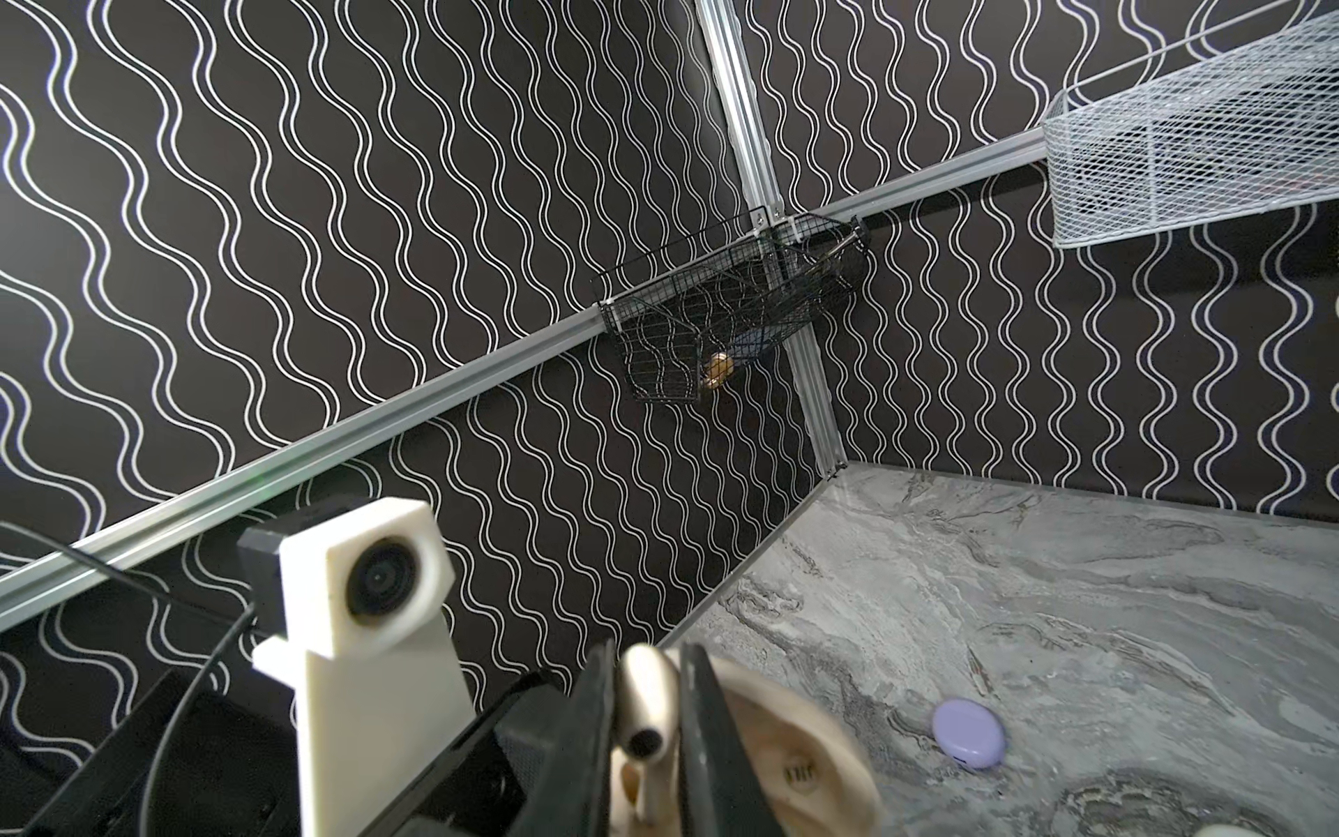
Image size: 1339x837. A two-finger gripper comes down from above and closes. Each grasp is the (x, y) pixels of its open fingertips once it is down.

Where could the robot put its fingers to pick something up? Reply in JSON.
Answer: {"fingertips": [[920, 734], [1020, 745]]}

